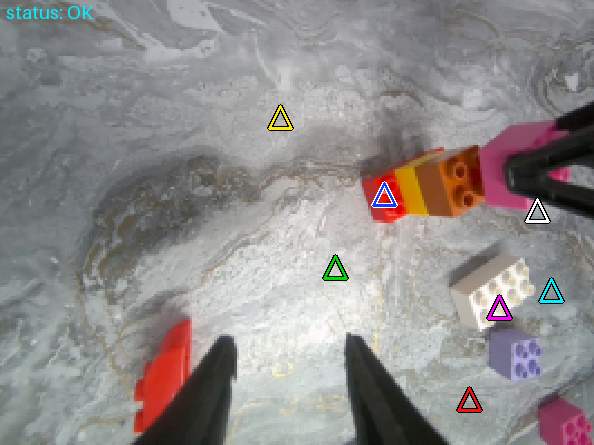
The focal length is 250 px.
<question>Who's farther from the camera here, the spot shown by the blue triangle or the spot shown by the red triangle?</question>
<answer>It would be the spot shown by the red triangle.</answer>
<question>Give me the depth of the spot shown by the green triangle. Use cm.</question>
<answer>Approximately 18.9 cm.</answer>
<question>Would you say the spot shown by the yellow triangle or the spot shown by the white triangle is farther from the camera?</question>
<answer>The spot shown by the white triangle is further.</answer>
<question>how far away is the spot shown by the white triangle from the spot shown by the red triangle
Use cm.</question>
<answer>Around 17.7 cm, point to point.</answer>
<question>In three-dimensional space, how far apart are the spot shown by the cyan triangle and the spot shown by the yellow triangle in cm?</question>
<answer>Approximately 30.7 cm.</answer>
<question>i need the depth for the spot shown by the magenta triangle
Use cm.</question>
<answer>Around 20.6 cm.</answer>
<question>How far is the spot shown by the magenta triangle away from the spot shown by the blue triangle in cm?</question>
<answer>Approximately 13.2 cm.</answer>
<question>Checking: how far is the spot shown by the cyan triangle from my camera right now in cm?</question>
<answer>That's 25.7 cm.</answer>
